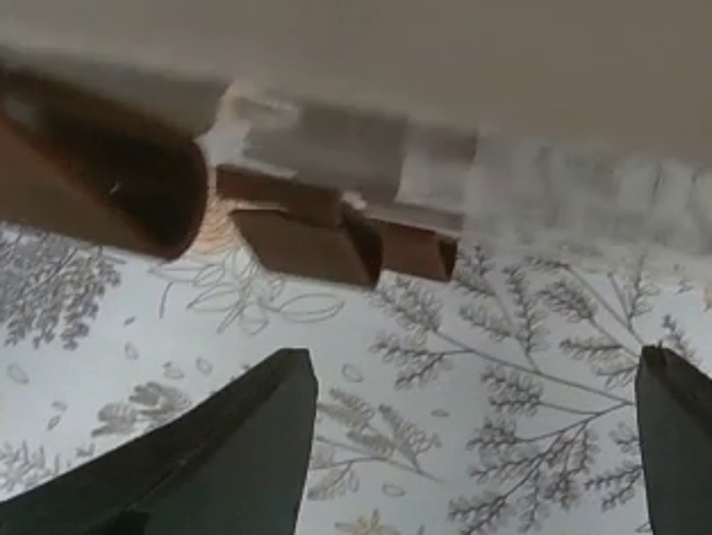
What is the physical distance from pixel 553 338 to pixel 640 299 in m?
0.028

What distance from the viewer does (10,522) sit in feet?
0.270

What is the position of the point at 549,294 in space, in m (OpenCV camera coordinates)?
(0.057, 0.008, 0.259)

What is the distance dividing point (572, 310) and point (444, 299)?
3.8 cm

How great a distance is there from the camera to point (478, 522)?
263 millimetres

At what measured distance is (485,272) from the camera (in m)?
0.264

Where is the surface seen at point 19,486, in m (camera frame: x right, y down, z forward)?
(-0.106, 0.070, 0.304)

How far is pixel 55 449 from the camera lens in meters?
0.301

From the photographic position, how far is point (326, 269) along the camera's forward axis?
16.0cm

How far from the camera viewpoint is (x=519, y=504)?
0.852 ft

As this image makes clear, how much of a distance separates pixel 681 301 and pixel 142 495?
0.196 m

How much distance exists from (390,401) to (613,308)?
0.072 metres

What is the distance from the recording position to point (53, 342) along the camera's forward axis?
0.302m

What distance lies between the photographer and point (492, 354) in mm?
263

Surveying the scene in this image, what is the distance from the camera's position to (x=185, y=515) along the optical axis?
0.091 meters

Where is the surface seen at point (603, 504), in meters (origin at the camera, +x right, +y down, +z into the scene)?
(0.072, 0.069, 0.253)
